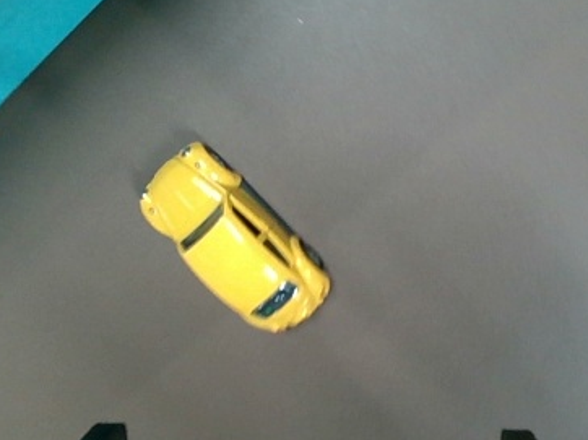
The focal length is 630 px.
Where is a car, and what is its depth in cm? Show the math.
Pixel: (236, 258)
Edges: (161, 168), (307, 317)
Size in pixels = √((307 - 161)² + (317 - 168)²) = 209 px
Actual size ≈ 10.3 cm
Distance from the camera = focal length · actual size / size in pixels = 630 · 10.3 / 209 = 31.0 cm
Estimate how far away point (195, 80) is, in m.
0.316
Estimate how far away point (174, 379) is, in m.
0.353
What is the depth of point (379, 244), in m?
0.329
